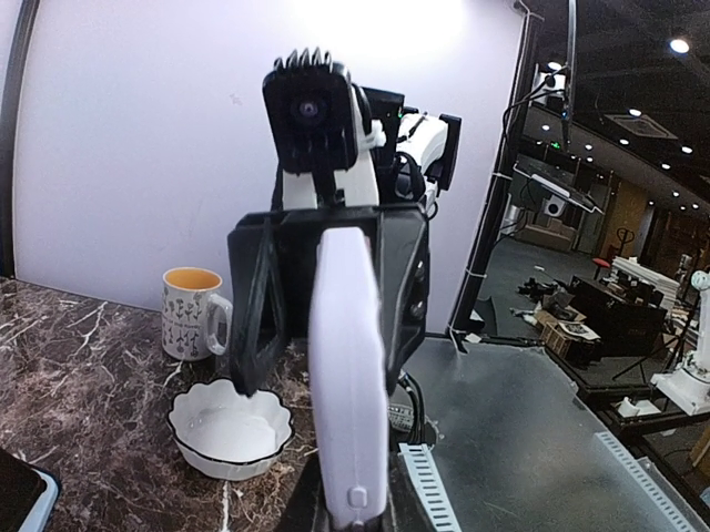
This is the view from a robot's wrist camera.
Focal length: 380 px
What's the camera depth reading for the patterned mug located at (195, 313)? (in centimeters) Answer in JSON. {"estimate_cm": 49.3}
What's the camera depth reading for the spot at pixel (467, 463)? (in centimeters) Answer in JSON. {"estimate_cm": 42.7}
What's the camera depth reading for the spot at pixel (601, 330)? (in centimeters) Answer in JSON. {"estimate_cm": 277.0}
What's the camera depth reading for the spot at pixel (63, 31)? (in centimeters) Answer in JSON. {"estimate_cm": 50.8}
